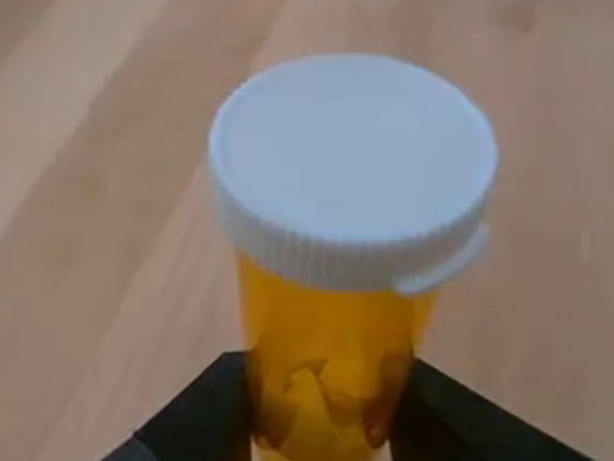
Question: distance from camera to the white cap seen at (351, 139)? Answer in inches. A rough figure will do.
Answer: 2

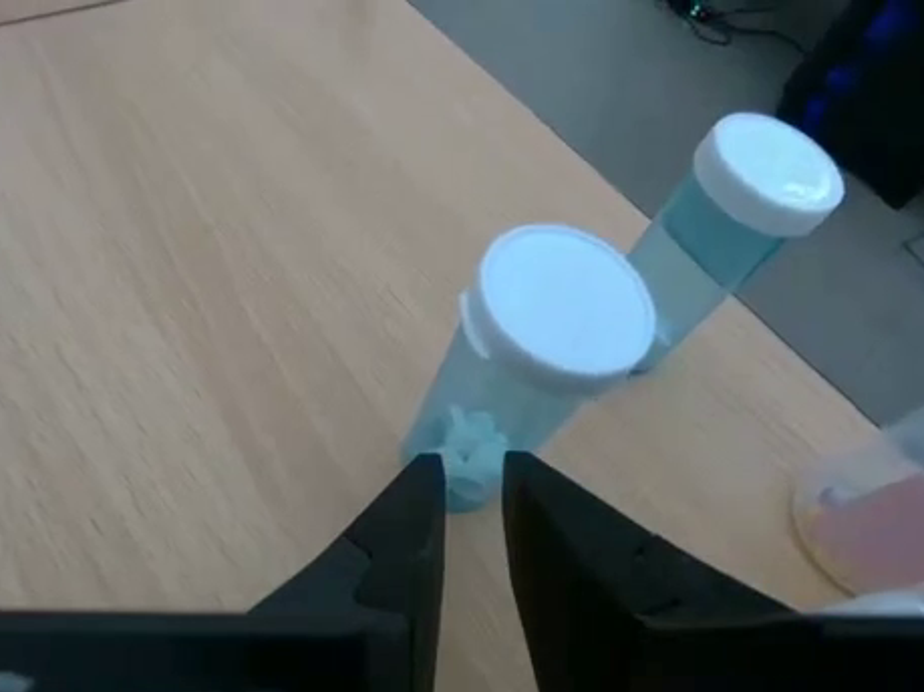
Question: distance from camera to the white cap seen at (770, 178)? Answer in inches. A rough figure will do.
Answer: 5

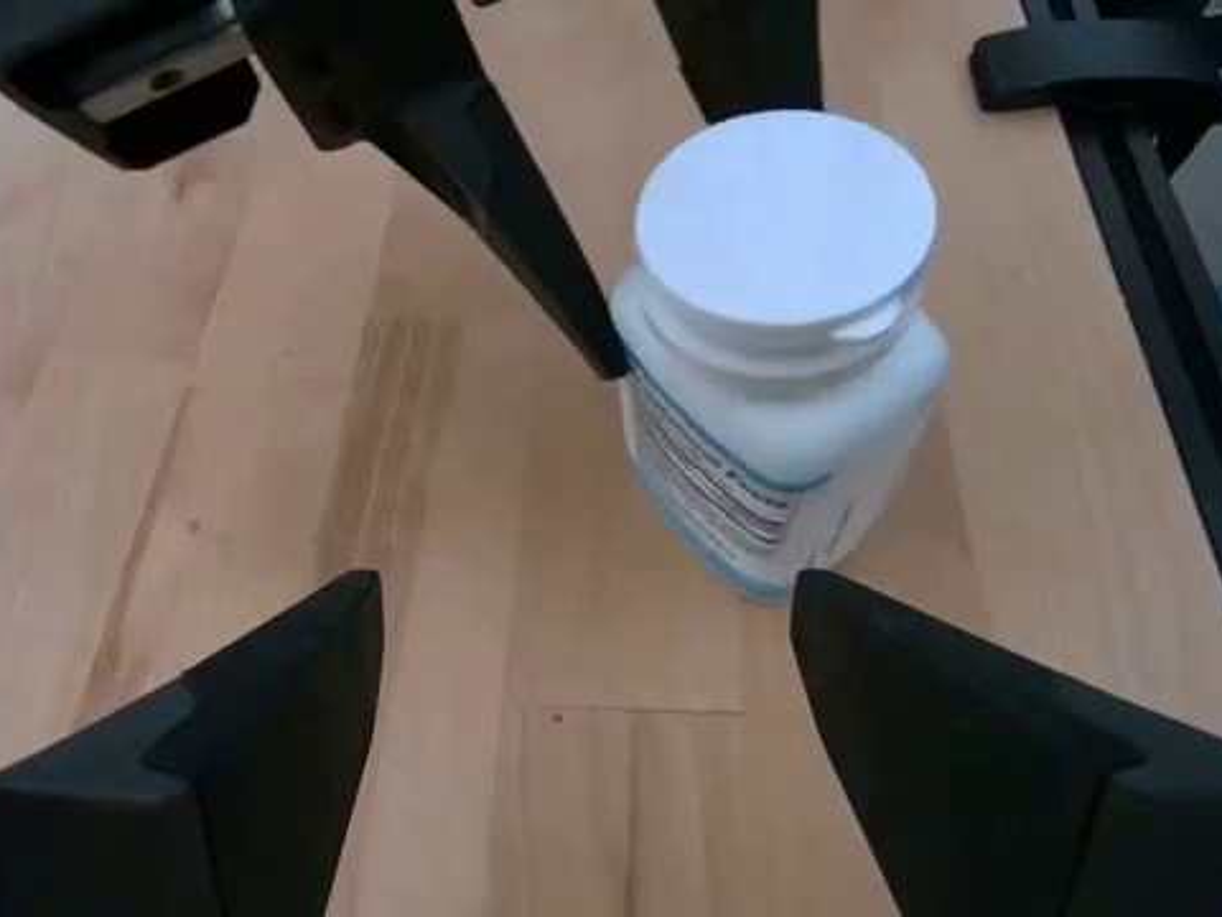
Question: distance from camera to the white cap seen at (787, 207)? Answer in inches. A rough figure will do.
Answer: 4

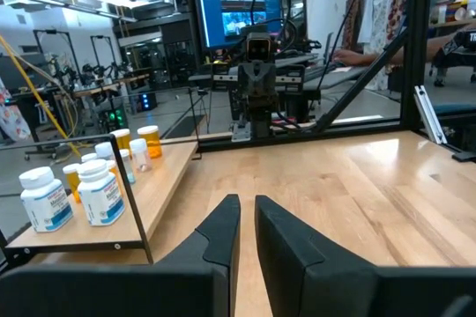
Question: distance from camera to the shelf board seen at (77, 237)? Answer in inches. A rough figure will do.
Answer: 15

